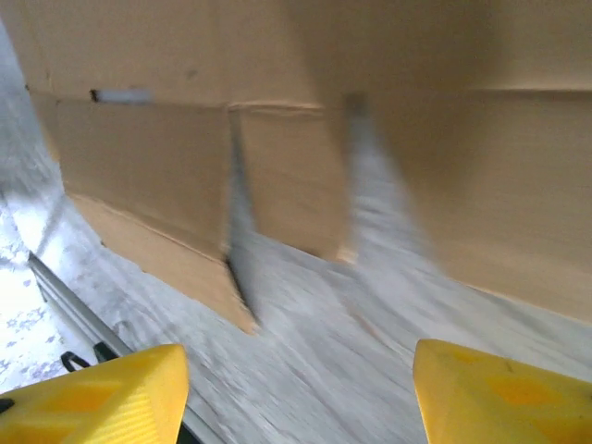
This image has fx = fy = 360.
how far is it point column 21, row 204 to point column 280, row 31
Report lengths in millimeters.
436

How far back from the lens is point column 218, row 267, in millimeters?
163

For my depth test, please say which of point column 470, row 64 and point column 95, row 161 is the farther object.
point column 95, row 161

